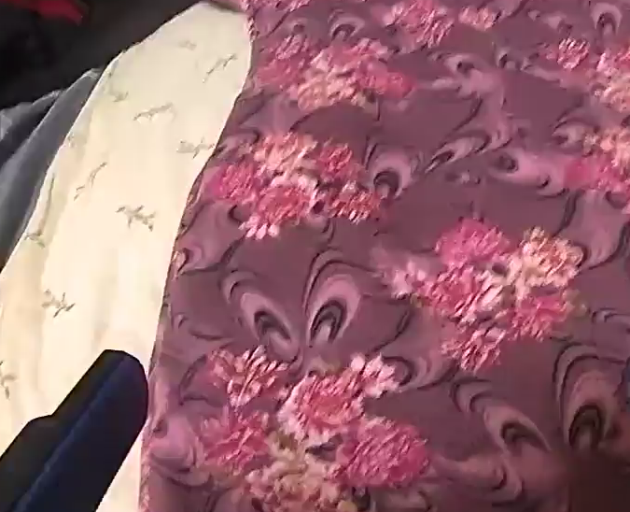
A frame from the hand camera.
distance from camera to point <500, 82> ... 9 inches
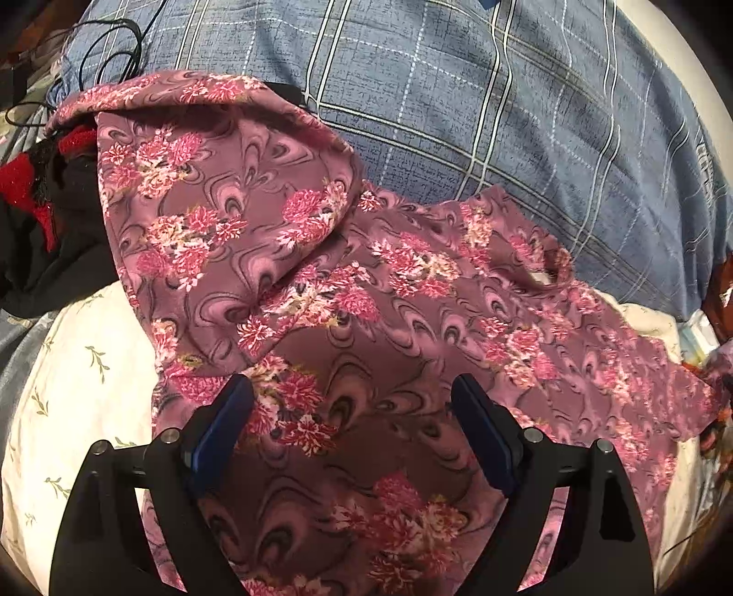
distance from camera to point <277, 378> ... 5 inches
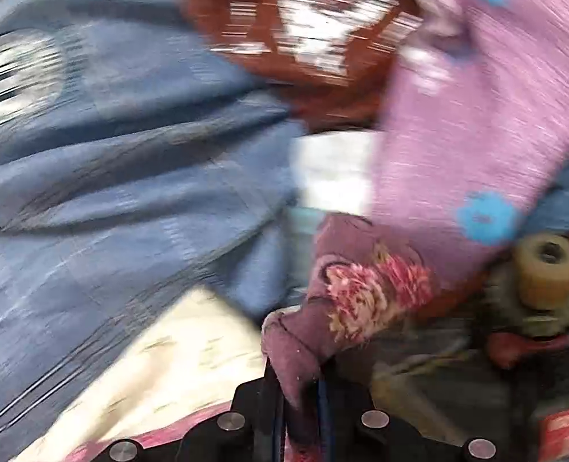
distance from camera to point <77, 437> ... 9 inches
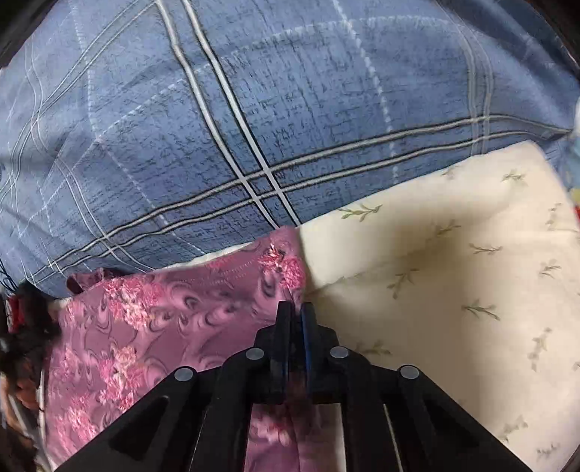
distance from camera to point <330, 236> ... 5 inches
